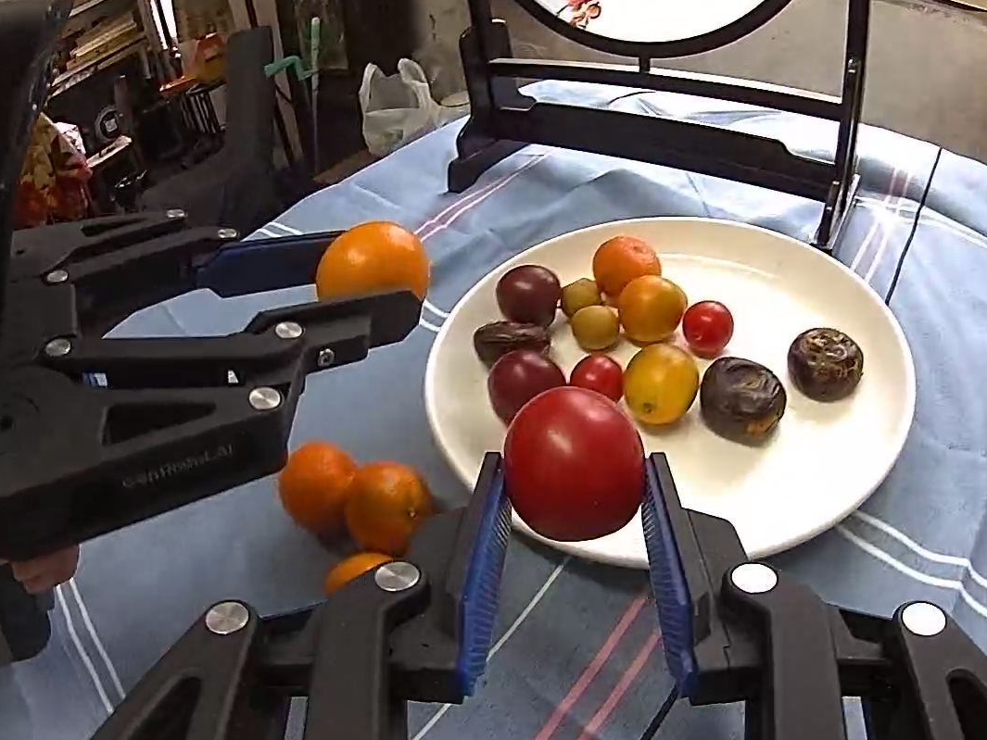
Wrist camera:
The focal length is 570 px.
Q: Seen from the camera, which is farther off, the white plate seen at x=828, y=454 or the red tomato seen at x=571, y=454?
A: white plate
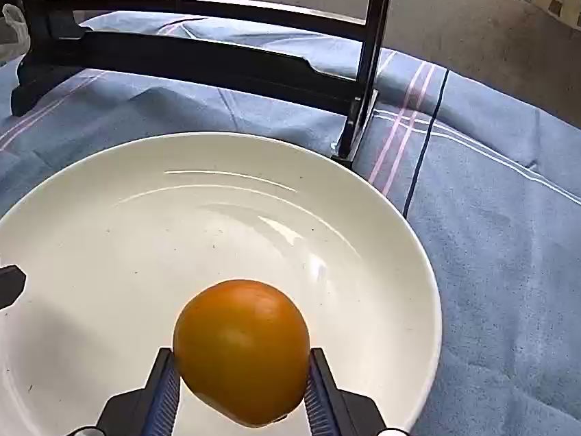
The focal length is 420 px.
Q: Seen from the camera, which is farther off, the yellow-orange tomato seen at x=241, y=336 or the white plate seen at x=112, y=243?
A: white plate
